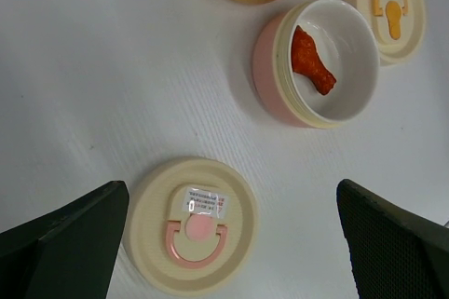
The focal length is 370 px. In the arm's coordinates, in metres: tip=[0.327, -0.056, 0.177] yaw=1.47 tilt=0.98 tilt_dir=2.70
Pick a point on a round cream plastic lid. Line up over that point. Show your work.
Round cream plastic lid: at (187, 251)
Spot straight below the gripper: (140, 172)
Offset right in the picture ≈ 0.037 m
Offset up in the picture ≈ -0.066 m
Picture right, in the arm's axes = (cos(yaw), sin(yaw)) = (cos(1.47), sin(1.47)) = (0.101, 0.995)
Picture up, in the arm's axes = (-sin(yaw), cos(yaw)) = (-0.995, 0.101)
Move = offset right × picture right + offset up × picture up = 0.037 × (0.101, 0.995) + (-0.066) × (-0.995, 0.101) = (0.069, 0.030) m
Goal = tip + move = (0.327, -0.056) + (0.069, 0.030) = (0.396, -0.026) m
Length of the move = √(0.069² + 0.030²) = 0.075 m
Lined up before the move (within 0.02 m)? 0.075 ≥ 0.02, so no
